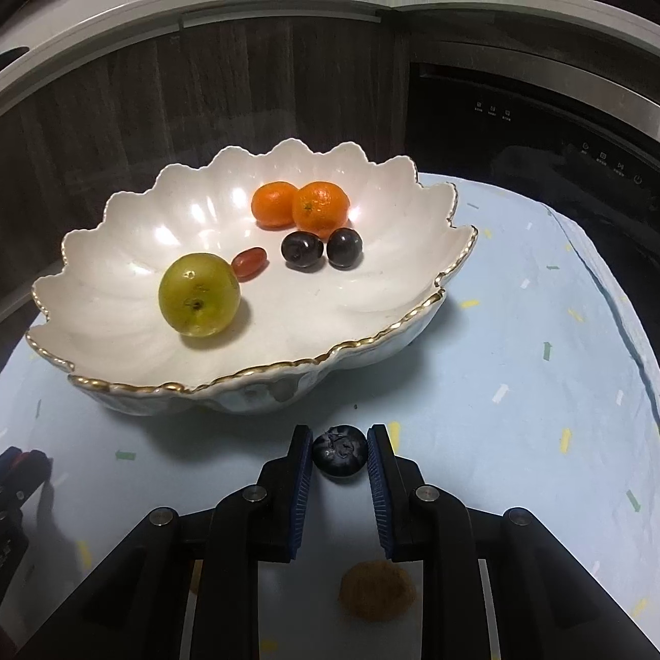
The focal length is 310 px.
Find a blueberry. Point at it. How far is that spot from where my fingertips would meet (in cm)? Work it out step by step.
Where the fingertips would meet: at (341, 435), depth ≈ 12.9 cm
Blueberry: at (340, 451), depth ≈ 11.9 cm
Forward = object depth − fingertip depth = 11.9 − 12.9 = -1.0 cm
Right of the fingertips ≈ -0.1 cm
Down from the fingertips ≈ 0.3 cm
Straight-line distance = √(forward² + right² + down²) = √((-1.0)² + (-0.1)² + 0.3²) = 1.0 cm
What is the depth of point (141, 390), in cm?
8.9
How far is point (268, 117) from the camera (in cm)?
41.7
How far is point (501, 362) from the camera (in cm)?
16.9
